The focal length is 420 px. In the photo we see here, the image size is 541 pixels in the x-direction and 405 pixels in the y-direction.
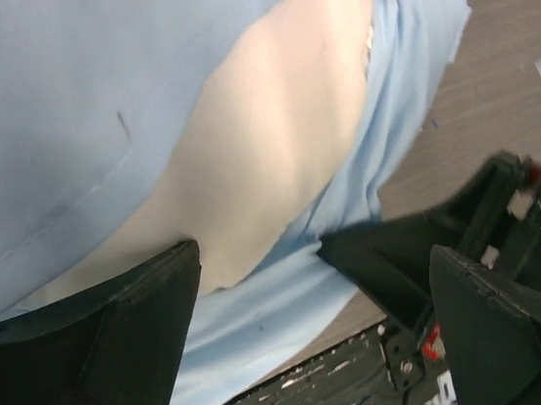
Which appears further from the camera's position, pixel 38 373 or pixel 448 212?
pixel 448 212

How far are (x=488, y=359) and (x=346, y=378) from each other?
0.310 metres

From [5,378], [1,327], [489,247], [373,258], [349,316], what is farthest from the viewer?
[349,316]

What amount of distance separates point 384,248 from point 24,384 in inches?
7.19

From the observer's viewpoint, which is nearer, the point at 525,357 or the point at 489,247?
the point at 525,357

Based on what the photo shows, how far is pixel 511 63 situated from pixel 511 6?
0.050m

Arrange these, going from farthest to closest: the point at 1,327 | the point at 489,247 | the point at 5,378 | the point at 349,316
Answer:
the point at 349,316
the point at 489,247
the point at 1,327
the point at 5,378

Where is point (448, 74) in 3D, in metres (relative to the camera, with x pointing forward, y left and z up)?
(0.358, -0.157, 0.113)

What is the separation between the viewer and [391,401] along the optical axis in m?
0.394

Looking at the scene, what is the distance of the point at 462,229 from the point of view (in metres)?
0.189

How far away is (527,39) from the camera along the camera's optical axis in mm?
377

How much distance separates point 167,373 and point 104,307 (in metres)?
0.042

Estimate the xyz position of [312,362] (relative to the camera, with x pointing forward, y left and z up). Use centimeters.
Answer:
(36.5, -3.7, -13.9)

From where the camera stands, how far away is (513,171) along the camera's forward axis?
0.565 feet

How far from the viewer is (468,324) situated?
10.7 cm

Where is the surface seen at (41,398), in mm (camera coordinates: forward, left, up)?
(71, 36, -31)

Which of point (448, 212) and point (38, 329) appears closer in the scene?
point (38, 329)

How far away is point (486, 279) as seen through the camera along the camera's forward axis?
0.104m

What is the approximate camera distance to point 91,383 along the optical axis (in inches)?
3.35

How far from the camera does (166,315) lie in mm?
122

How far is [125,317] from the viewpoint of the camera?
9.9cm

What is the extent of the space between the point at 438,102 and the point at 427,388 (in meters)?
0.279

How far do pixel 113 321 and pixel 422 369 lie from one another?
1.236 ft
